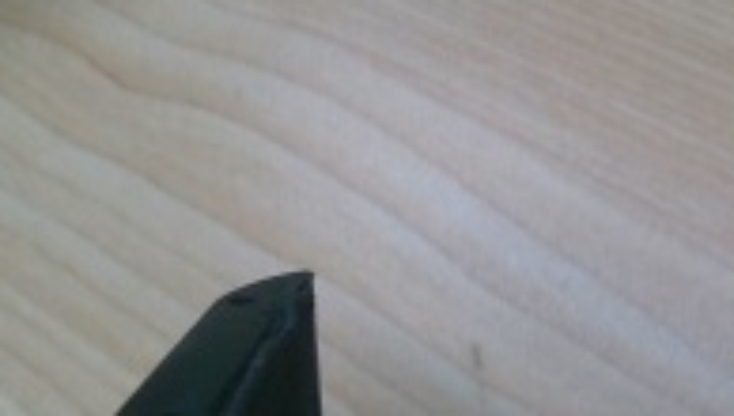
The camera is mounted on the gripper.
What's the z-distance of the spot at pixel <418, 353> from the camera? In centimeters, please.
12.9 cm

Compare the depth of the spot at pixel <690, 221> and the spot at pixel <228, 81>. Which is farther?
The spot at pixel <228, 81>

I want to know how far the spot at pixel <384, 28> is from the camera. In centimeters, please.
17.4 cm

In this picture, how far from the camera is the spot at pixel <111, 228>? In centimeters, please.
15.7 cm

